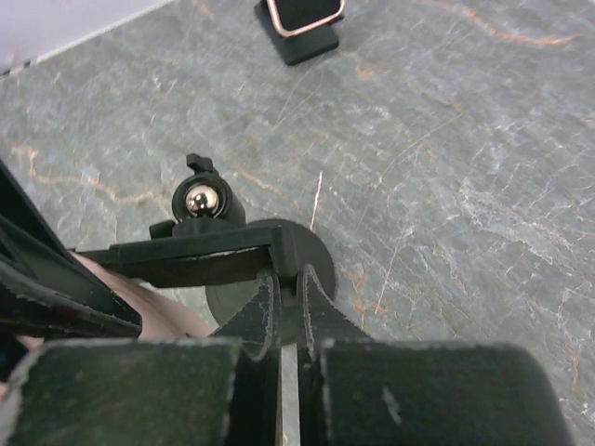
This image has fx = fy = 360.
[request] The spot at (x=559, y=253) is less than 9 inches from camera, true?
[reply] No
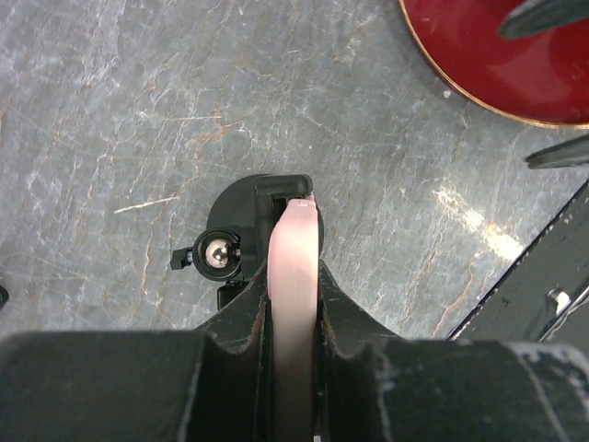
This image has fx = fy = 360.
[request] The spot at (x=384, y=43) is less than 30 inches from camera, true?
[reply] Yes
